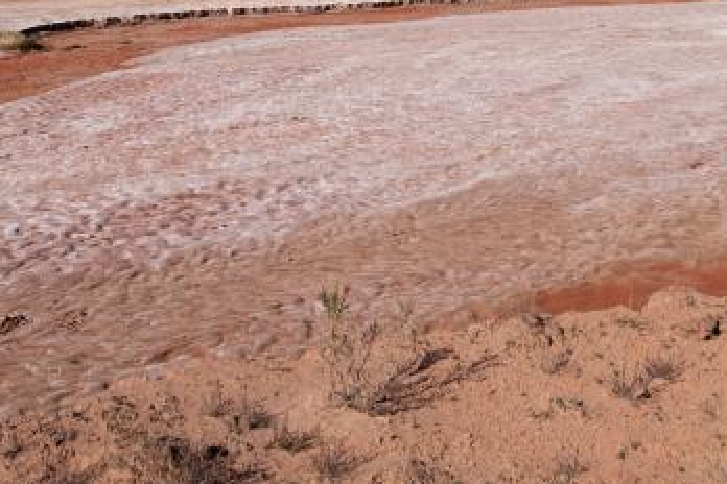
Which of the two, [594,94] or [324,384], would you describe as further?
[594,94]

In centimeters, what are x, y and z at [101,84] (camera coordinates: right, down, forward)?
(-293, -176, 1106)

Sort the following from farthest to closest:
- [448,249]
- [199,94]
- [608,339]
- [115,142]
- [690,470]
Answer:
[199,94] → [115,142] → [448,249] → [608,339] → [690,470]

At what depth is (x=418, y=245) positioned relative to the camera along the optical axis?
6341 millimetres

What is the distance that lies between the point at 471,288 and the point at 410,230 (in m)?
0.94

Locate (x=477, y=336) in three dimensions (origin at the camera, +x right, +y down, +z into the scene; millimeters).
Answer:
(562, 470, 5122)

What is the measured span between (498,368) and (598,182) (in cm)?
322

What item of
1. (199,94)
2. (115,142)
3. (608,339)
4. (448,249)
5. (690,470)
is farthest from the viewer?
(199,94)

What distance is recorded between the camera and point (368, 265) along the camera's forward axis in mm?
5985

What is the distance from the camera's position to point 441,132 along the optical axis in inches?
350

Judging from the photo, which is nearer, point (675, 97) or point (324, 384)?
point (324, 384)

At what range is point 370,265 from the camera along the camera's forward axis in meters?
5.99

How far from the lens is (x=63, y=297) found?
5.36 meters

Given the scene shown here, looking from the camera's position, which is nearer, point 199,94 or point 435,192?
point 435,192

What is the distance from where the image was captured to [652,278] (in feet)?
19.8

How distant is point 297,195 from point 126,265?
5.52 feet

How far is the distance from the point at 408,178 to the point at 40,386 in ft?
12.4

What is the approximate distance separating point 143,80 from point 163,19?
271 inches

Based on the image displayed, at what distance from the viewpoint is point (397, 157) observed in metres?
8.13

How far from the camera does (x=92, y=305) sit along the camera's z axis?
5287 mm

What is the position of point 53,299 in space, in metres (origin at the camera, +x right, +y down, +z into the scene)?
(-1.66, 0.31, 5.33)

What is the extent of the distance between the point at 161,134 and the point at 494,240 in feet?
11.7

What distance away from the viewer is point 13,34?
48.3 ft
